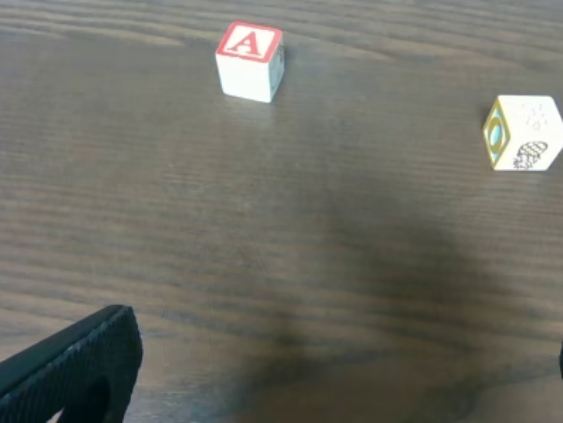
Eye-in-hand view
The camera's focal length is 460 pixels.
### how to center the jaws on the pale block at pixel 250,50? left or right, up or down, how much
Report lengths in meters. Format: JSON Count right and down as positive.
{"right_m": -0.053, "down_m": -0.019}

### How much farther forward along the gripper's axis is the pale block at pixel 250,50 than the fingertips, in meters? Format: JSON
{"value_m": 0.183}

